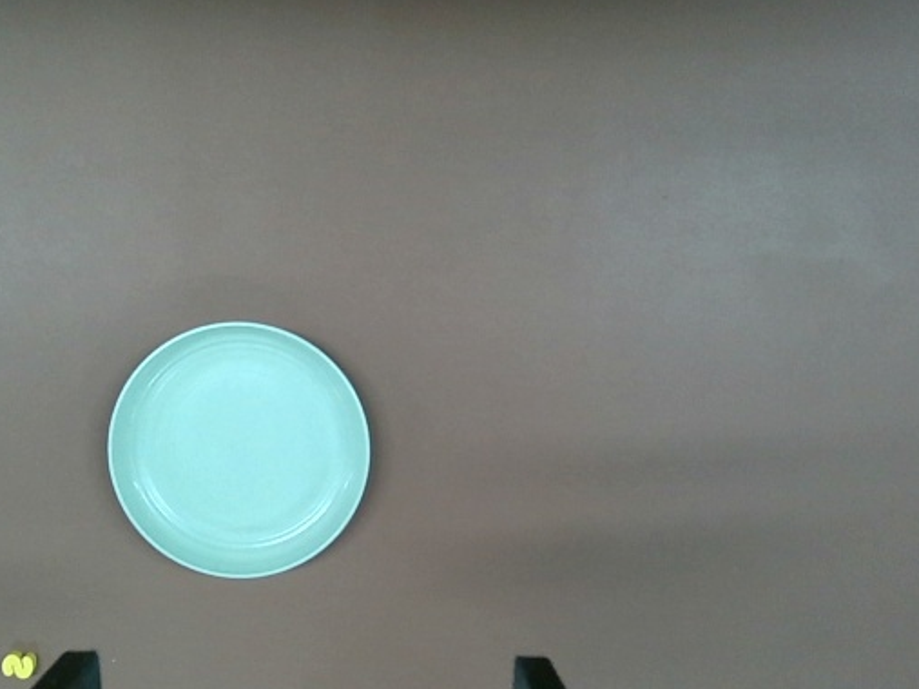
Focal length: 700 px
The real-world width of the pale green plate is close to 8 inches.
